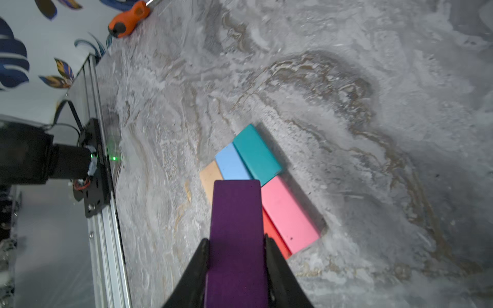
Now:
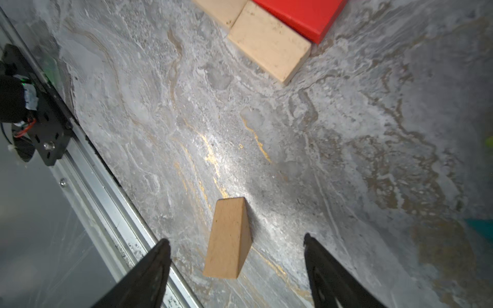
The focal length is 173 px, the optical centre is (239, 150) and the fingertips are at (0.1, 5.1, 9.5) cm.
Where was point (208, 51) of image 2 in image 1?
[205, 214]
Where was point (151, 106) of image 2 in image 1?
[160, 223]
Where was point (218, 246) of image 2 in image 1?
out of view
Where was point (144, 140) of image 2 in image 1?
[149, 243]
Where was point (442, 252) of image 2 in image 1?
out of view
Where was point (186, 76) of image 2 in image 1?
[187, 220]
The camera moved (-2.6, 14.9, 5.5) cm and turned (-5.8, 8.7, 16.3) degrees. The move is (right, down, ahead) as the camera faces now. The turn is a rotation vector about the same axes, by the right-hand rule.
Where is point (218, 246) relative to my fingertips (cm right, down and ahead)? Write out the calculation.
In image 1: out of view, so can't triangulate
Depth by eye ≈ 13.2 cm
Right of the camera ≈ -1.5 cm
Down from the camera ≈ 6.8 cm
Offset = (right, down, depth) − fingertips = (-1.5, 6.8, 13.2) − (0.1, 5.1, 9.5) = (-1.6, 1.7, 3.7) cm
Would closing now pinch that exact spot? no
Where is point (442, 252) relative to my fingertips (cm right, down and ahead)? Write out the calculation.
In image 1: out of view, so can't triangulate
Depth by eye ≈ 11.0 cm
Right of the camera ≈ 13.0 cm
Down from the camera ≈ 6.1 cm
Offset = (right, down, depth) − fingertips = (13.0, 6.1, 11.0) − (0.1, 5.1, 9.5) = (12.9, 1.0, 1.5) cm
Would closing now pinch that exact spot? no
